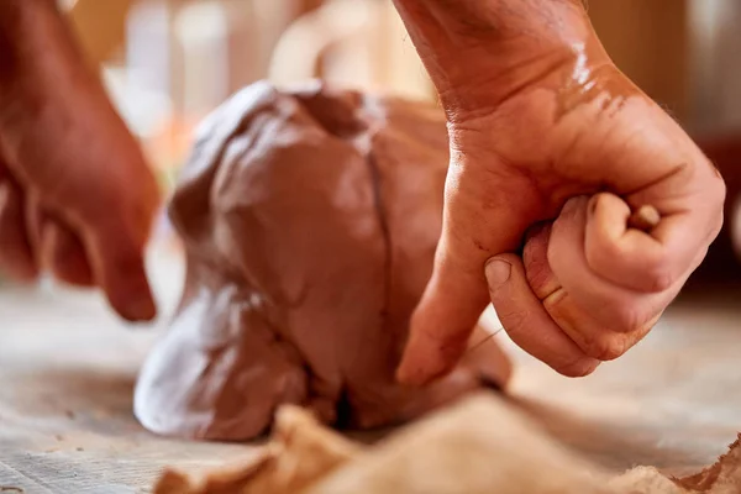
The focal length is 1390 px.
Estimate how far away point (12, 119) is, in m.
0.871
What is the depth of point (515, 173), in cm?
58.1
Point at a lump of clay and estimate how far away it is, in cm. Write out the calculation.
Pixel: (305, 264)
Opposite edges: (246, 439), (361, 94)
Size in the image = sqrt((361 - 246)^2 + (439 - 94)^2) = 364 px
Real size ≈ 19.0 cm
Distance from the camera = focal length * real size / size in the image = 1390 * 19.0 / 364 = 72.6 cm
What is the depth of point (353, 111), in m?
0.761
